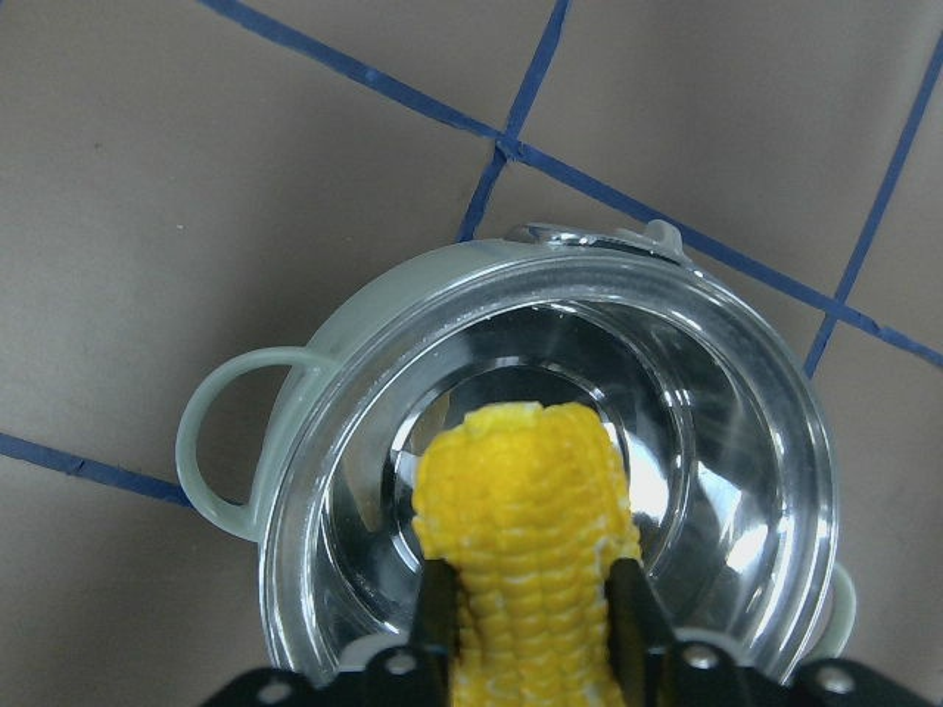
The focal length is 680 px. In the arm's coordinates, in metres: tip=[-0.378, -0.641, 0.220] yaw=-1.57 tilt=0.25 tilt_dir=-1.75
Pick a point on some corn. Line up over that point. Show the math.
Corn: pixel (522, 489)
Where the gripper would land: (526, 597)
Offset right in the image ≈ 0.001 m
Offset up in the image ≈ 0.023 m
Image right, in the arm's axes = (cos(yaw), sin(yaw)) = (cos(-1.57), sin(-1.57)) = (0.001, -1.000)
Image up, in the arm's axes = (-sin(yaw), cos(yaw)) = (1.000, 0.001)
Move = offset right × image right + offset up × image up = 0.001 × (0.001, -1.000) + 0.023 × (1.000, 0.001) = (0.023, -0.001) m
Goal = tip + move = (-0.378, -0.641) + (0.023, -0.001) = (-0.355, -0.642) m
Distance to move = √(0.023² + (-0.001)²) = 0.023 m
Lined up to begin with (within 0.02 m)? 0.023 ≥ 0.02, so no
